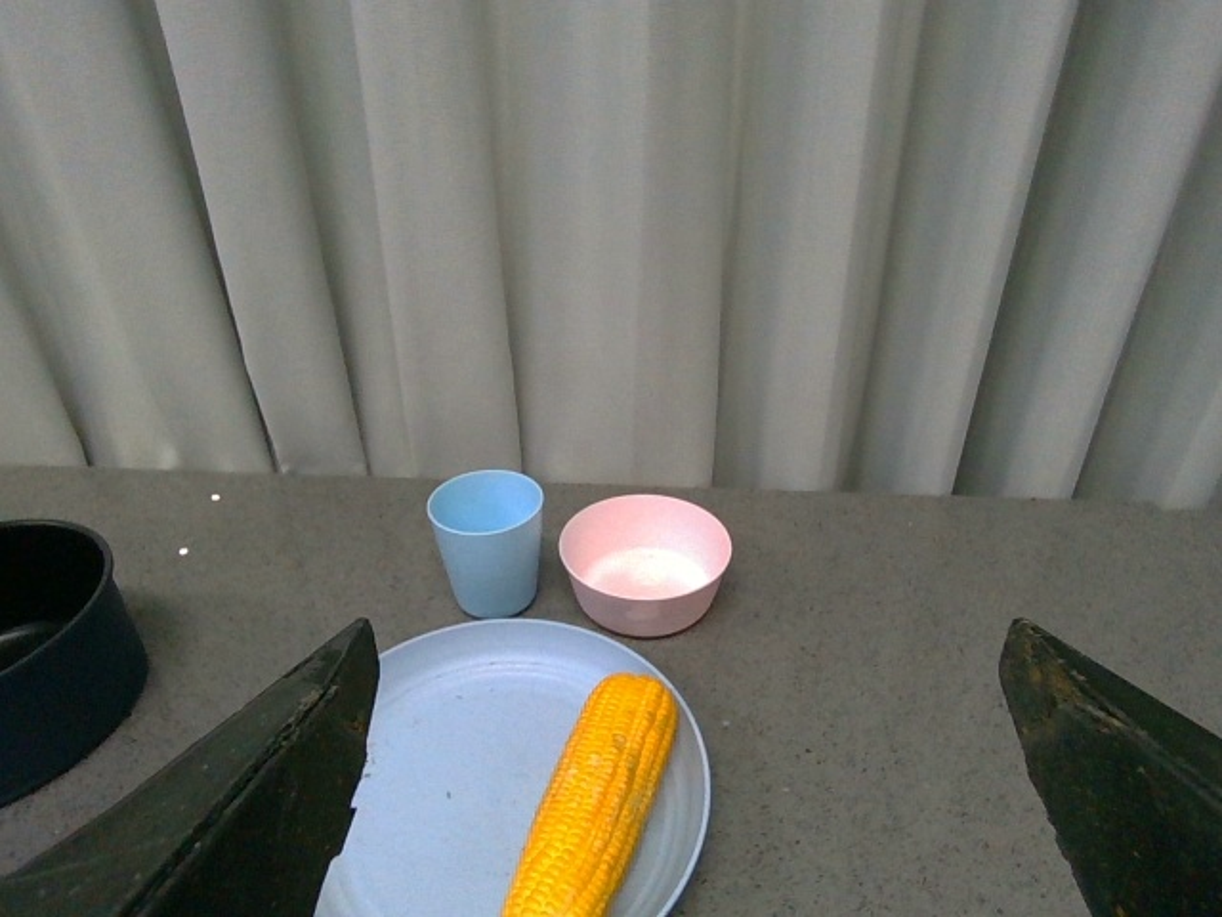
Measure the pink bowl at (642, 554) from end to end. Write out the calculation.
Real span ≈ 11.4 cm
Edge pixels: (566, 566), (726, 566)
Span in pixels = 726 - 566 = 160 px
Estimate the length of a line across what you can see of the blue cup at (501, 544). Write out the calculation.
Real span ≈ 6.6 cm
Edge pixels: (438, 544), (539, 544)
Span in pixels = 539 - 438 = 101 px
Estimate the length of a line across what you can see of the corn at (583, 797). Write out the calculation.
Real span ≈ 4.9 cm
Edge pixels: (549, 786), (646, 820)
Span in pixels = sqrt((646 - 549)^2 + (820 - 786)^2) = 103 px
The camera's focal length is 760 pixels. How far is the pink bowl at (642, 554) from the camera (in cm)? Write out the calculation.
Depth = focal length * real span / span in pixels = 760 * 11.4 / 160 = 54.1 cm
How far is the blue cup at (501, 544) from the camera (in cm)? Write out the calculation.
Depth = focal length * real span / span in pixels = 760 * 6.6 / 101 = 49.7 cm
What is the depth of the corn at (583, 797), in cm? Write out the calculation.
Depth = focal length * real span / span in pixels = 760 * 4.9 / 103 = 36.2 cm
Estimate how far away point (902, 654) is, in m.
0.497
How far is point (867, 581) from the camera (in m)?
0.564
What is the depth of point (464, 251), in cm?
57.3
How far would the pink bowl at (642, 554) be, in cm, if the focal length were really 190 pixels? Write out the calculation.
Depth = focal length * real span / span in pixels = 190 * 11.4 / 160 = 13.5 cm
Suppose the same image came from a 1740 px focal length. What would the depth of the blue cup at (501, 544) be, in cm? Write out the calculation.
Depth = focal length * real span / span in pixels = 1740 * 6.6 / 101 = 113.7 cm
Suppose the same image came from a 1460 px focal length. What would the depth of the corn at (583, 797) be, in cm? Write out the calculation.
Depth = focal length * real span / span in pixels = 1460 * 4.9 / 103 = 69.5 cm
